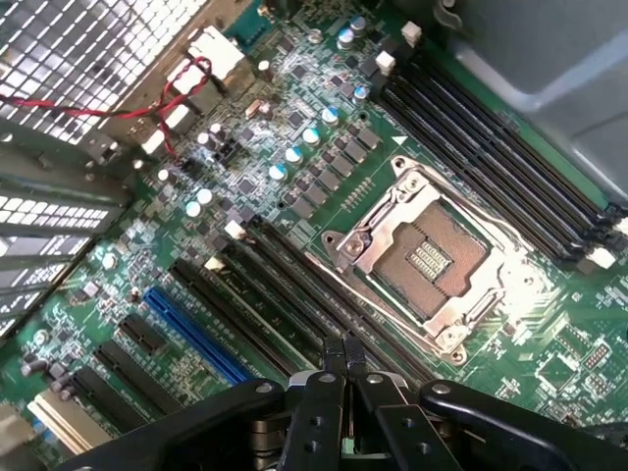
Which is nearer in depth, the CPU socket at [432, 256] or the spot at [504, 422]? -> spot at [504, 422]
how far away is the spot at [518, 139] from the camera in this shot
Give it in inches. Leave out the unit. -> 8.1
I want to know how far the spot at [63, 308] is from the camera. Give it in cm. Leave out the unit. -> 21.7
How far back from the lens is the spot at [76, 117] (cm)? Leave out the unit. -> 16.5
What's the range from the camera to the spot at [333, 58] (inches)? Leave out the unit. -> 8.3
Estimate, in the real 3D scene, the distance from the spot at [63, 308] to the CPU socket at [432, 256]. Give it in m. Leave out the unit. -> 0.208
